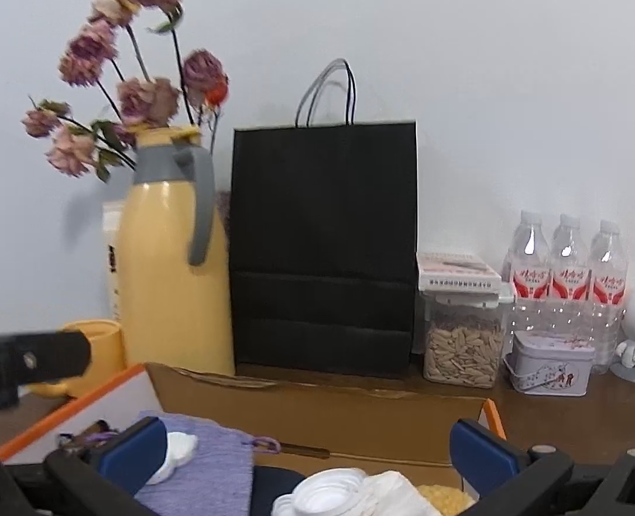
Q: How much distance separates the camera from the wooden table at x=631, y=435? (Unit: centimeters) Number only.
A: 36.3
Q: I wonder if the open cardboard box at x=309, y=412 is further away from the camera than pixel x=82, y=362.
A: Yes
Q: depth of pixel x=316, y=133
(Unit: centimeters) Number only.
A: 55.5
